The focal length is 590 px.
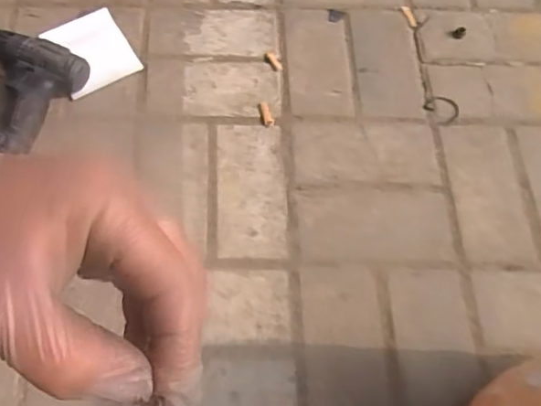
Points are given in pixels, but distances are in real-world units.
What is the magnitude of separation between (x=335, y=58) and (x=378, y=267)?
12.07 inches

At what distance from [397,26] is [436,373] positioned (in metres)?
0.481

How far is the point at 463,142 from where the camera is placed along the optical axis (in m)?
0.798

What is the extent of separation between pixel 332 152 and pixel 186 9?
0.312 metres

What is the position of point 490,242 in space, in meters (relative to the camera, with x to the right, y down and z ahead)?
(0.261, 0.044, 0.748)

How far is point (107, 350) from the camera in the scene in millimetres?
190

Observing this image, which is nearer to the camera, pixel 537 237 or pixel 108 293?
pixel 108 293

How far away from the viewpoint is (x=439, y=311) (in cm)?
71.1

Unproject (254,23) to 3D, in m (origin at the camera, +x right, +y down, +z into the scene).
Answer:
(-0.025, -0.267, 0.849)

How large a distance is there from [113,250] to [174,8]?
729mm

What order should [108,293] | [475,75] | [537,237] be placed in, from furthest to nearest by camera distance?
[475,75] → [537,237] → [108,293]

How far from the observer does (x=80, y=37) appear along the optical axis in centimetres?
80.1

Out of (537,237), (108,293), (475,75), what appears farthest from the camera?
(475,75)

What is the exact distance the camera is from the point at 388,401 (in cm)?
66.2

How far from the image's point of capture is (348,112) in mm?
800

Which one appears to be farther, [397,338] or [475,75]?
[475,75]

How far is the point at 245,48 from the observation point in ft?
2.708

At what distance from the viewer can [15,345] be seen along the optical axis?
181 millimetres

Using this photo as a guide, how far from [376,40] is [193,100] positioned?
284mm

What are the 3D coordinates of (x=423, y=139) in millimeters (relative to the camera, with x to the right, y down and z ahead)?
(199, -86, 792)

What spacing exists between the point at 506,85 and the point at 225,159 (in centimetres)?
40.8

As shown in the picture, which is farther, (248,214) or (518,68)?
(518,68)

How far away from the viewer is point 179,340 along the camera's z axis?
199 mm
